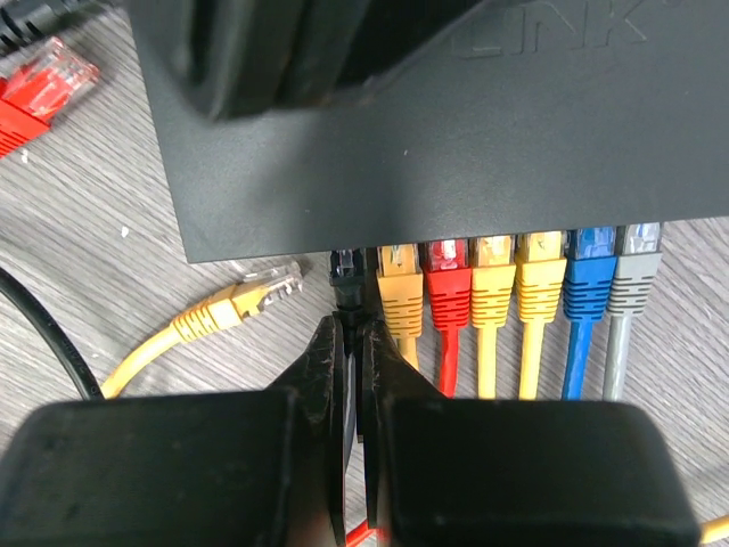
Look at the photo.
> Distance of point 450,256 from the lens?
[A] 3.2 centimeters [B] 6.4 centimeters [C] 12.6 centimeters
[C]
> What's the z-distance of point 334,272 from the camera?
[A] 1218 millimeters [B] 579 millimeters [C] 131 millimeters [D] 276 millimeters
[C]
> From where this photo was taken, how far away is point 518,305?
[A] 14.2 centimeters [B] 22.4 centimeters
[A]
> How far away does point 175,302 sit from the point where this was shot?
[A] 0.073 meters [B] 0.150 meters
[B]
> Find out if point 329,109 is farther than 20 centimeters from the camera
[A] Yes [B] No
[B]
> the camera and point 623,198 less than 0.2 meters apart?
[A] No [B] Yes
[B]
